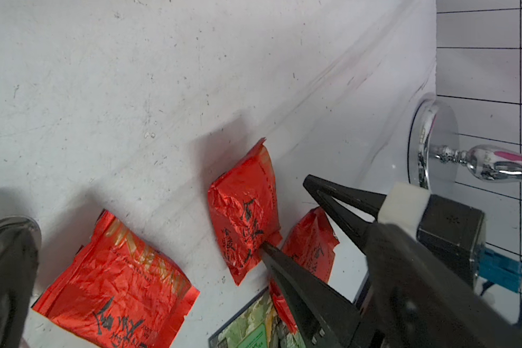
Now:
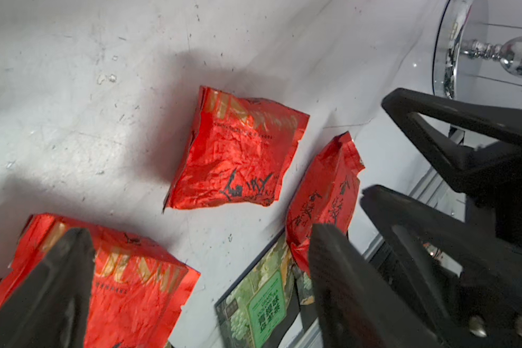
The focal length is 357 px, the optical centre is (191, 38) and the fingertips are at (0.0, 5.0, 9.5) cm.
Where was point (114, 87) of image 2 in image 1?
[153, 141]
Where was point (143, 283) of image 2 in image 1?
[162, 279]
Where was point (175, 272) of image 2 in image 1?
[182, 281]
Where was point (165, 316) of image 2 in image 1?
[173, 317]
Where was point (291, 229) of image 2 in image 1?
[273, 283]
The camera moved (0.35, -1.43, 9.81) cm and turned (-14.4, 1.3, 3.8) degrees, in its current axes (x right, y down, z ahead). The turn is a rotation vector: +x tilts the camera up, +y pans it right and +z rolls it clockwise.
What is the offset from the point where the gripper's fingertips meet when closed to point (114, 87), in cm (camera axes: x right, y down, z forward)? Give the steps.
Same point in image 1: (153, 141)
Lens distortion: small
Corrected for the turn = (153, 141) rotated by (14.4, -1.3, -3.8) degrees = (150, 51)
Disparity in x = 150 − 114 = 36 px
Pixels from centre = 150 − 191 = -41 px
Depth = (focal length × move right − pixels from centre × move ahead) ÷ disparity = (357 × 0.35 − (-41) × 9.81) ÷ 36 = (124.95 − (-402.21)) ÷ 36 = 527.16 ÷ 36 = 14.6 cm
Right of the camera = (x − centre x) × depth ÷ focal length = (114 − 191) × 14.6 ÷ 357 = -3.1 cm
Down from the camera = (y − centre y) × depth ÷ focal length = (87 − 38) × 14.6 ÷ 357 = 2.0 cm
Offset = (right, down, depth) − fingertips = (-3.1, 2.0, 14.6) − (0.0, 5.0, 9.5) = (-3.1, -3.0, 5.1) cm
Between the fingers? no
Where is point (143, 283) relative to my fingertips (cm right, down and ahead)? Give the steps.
Same point in image 1: (162, 279)
Lens distortion: small
Corrected for the turn = (162, 279) rotated by (14.4, -1.3, -3.8) degrees = (169, 167)
Disparity in y = 167 − 283 = -116 px
Pixels from centre = 167 − 38 = 129 px
Depth = (focal length × move down − pixels from centre × move ahead) ÷ disparity = (357 × (-1.43) − 129 × 9.81) ÷ (-116) = (-510.51 − 1265.49) ÷ (-116) = -1776 ÷ (-116) = 15.3 cm
Right of the camera ≈ -2.1 cm
Down from the camera ≈ 9.8 cm
Offset = (right, down, depth) − fingertips = (-2.1, 9.8, 15.3) − (0.0, 5.0, 9.5) = (-2.1, 4.8, 5.8) cm
Between the fingers? no
